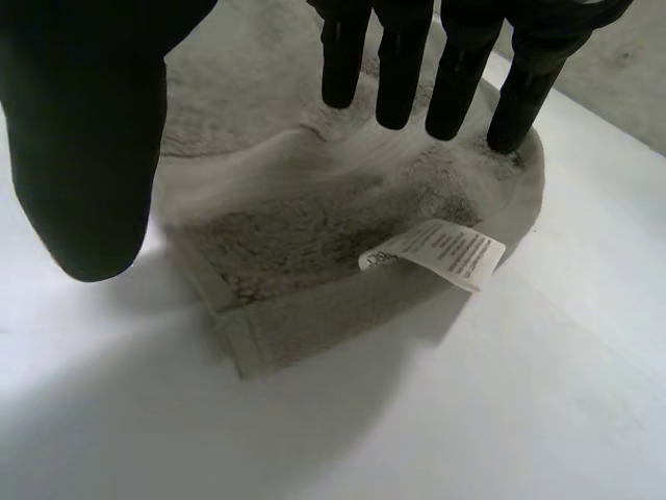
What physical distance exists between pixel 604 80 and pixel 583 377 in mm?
584

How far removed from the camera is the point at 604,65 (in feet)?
1.905

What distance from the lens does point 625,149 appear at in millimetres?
499

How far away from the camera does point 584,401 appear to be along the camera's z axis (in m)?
0.167

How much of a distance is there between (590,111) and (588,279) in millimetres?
503

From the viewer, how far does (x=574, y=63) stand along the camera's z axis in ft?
1.969

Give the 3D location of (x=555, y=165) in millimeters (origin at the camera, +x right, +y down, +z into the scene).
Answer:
(189, -68, 341)

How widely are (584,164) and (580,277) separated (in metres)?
0.202

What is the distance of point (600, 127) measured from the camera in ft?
1.795

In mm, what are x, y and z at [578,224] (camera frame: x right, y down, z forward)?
(166, -15, 272)

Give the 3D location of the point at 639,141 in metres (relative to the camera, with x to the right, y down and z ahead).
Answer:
(0.447, -0.152, 0.585)

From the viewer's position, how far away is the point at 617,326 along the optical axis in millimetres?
207

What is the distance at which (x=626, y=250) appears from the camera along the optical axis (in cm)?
27.3

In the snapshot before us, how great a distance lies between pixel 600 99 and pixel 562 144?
0.945 feet

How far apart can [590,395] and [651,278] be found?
137 millimetres

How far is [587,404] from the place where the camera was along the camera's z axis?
16.7 centimetres

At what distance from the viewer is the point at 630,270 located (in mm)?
256
